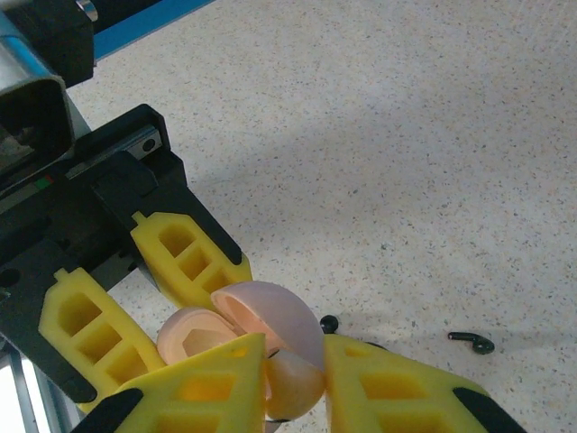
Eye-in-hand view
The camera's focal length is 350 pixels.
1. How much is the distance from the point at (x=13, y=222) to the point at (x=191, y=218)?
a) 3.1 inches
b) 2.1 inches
b)
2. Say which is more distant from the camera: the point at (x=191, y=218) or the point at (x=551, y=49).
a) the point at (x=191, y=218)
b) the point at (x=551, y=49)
b)
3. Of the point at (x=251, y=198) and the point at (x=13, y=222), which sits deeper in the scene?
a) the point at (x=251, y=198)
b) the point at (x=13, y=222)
a)
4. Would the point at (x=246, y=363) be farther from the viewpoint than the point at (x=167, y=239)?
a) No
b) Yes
a)
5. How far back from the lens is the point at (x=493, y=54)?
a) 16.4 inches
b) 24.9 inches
a)
